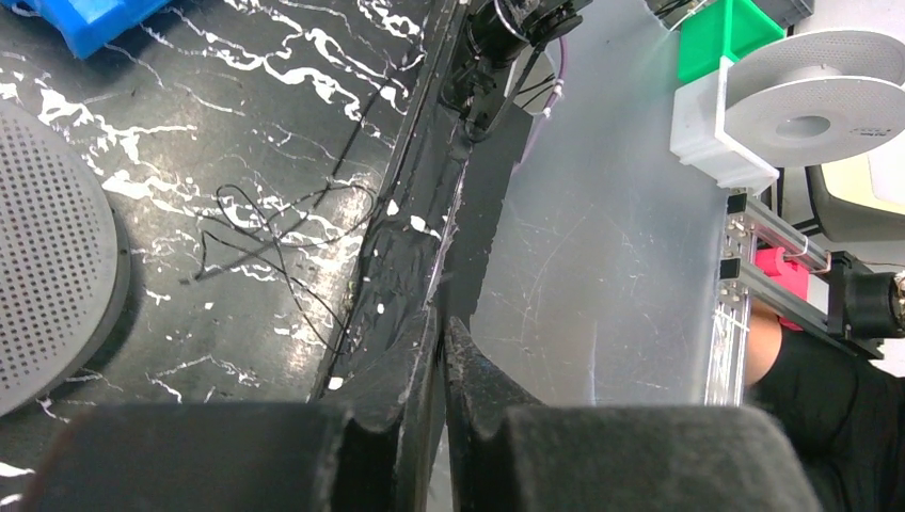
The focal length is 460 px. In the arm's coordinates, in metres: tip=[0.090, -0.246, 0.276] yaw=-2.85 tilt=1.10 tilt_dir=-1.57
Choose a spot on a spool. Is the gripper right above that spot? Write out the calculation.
Spool: at (53, 256)
Going straight down, the gripper lands at: (282, 324)
Offset right in the picture ≈ -0.139 m
Offset up in the picture ≈ 0.037 m
Picture right, in the arm's axes = (cos(yaw), sin(yaw)) = (cos(-2.85), sin(-2.85)) = (-0.958, -0.287)
Picture up, in the arm's axes = (-sin(yaw), cos(yaw)) = (0.287, -0.958)
Move = offset right × picture right + offset up × picture up = -0.139 × (-0.958, -0.287) + 0.037 × (0.287, -0.958) = (0.144, 0.004) m
Goal = tip + move = (0.090, -0.246) + (0.144, 0.004) = (0.234, -0.242) m
Length of the move = √(0.144² + 0.004²) = 0.144 m
Lined up (within 0.02 m)? 0.144 ≥ 0.02, so no
